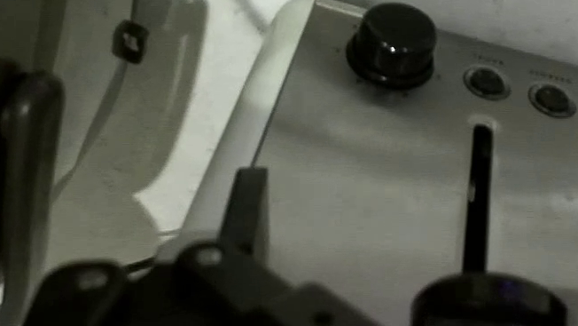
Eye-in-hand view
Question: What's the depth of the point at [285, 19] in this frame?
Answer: 0.228 m

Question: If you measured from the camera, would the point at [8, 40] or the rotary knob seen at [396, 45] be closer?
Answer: The point at [8, 40]

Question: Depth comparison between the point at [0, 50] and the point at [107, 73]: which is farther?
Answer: The point at [107, 73]

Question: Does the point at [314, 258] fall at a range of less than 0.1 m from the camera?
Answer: No

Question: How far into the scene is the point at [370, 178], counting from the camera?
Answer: 0.187 m

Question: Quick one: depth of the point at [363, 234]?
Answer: 0.175 m

